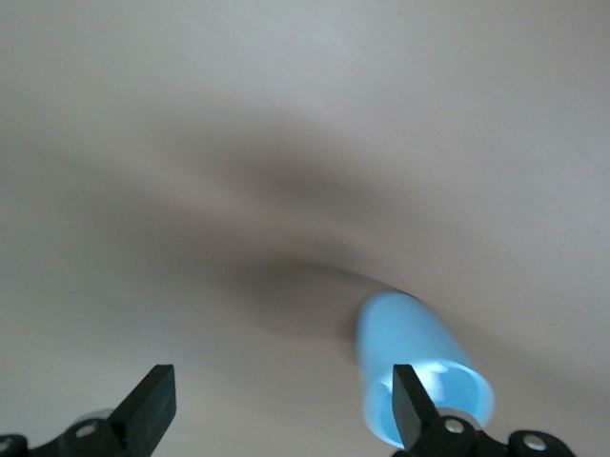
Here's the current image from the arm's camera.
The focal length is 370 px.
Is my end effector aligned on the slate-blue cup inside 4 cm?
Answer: No.
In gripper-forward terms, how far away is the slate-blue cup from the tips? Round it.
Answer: Around 9 cm.
